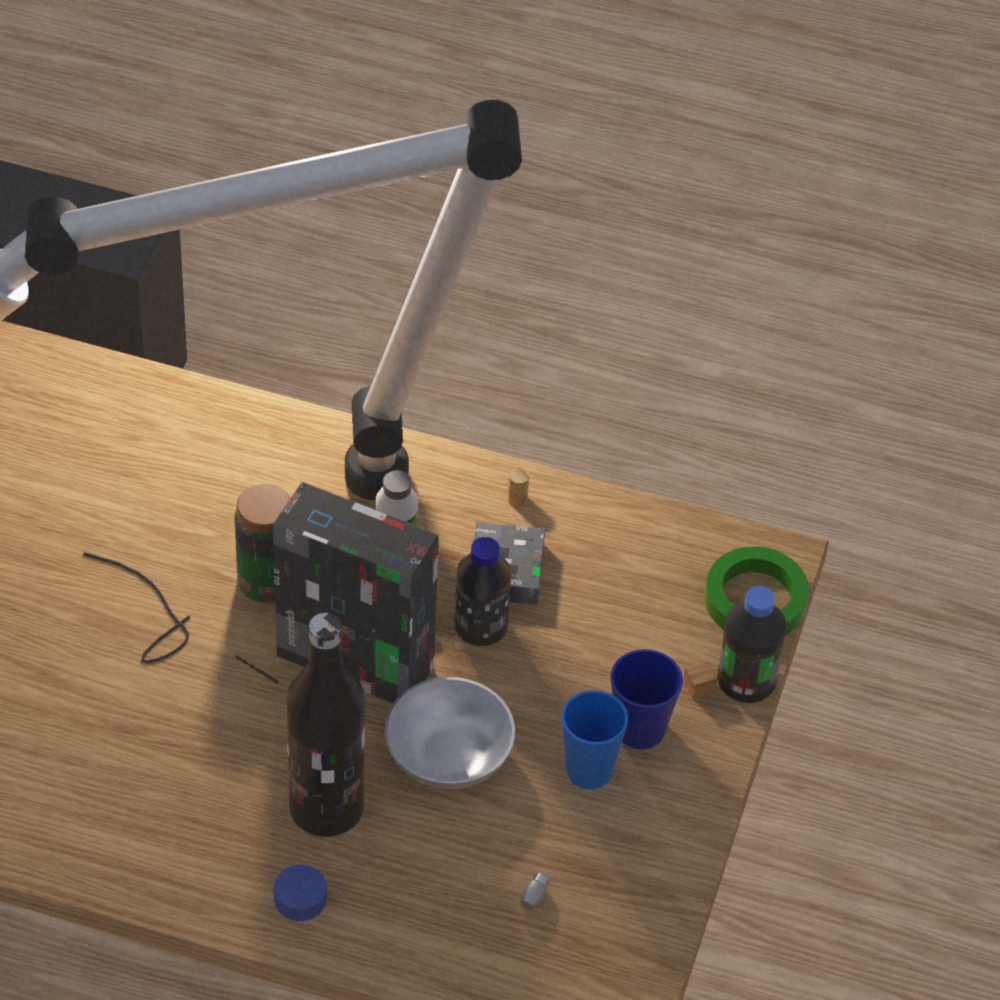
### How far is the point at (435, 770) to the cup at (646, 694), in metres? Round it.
0.2 meters.

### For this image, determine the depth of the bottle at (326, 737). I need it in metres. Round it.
3.0 meters.

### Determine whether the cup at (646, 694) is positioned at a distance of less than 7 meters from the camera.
Yes.

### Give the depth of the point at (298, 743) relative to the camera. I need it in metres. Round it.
3.1 meters.

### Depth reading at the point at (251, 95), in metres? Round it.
5.0 meters.

